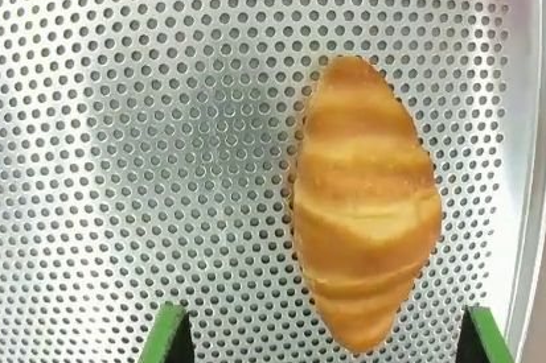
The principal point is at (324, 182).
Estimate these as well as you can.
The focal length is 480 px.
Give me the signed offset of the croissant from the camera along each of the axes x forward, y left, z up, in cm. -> 19.3, -1.6, -0.7
